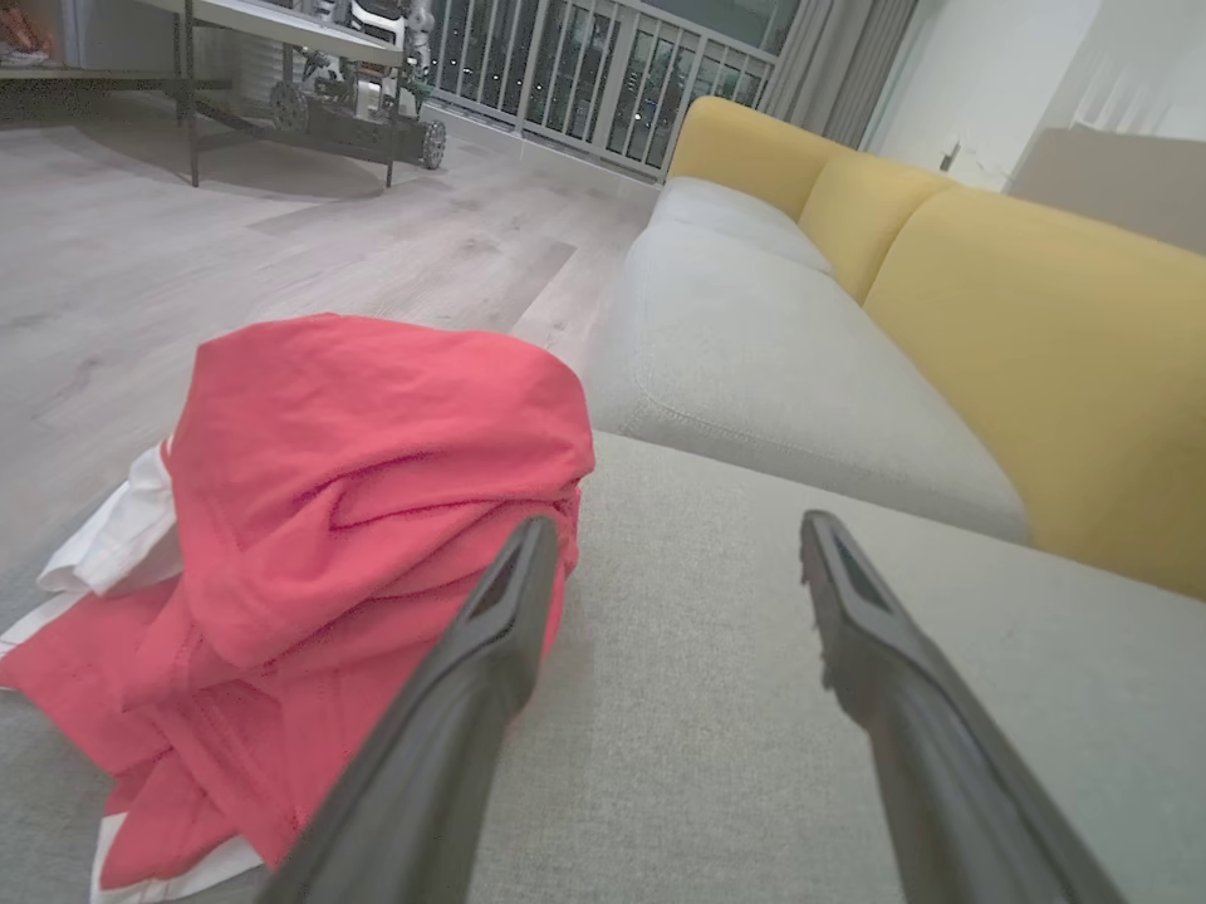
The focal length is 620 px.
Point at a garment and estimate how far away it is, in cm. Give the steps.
Location: (362, 453)
Endpoints: (71, 741), (551, 354)
Size in pixels = sqrt((551 - 71)**2 + (741 - 354)**2) = 617 px
Physical size ~ 19.7 cm
Distance from the camera = focal length * physical size / size in pixels = 620 * 19.7 / 617 = 19.8 cm
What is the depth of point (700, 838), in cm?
23.9
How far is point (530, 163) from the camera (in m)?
3.579
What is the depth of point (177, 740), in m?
0.185
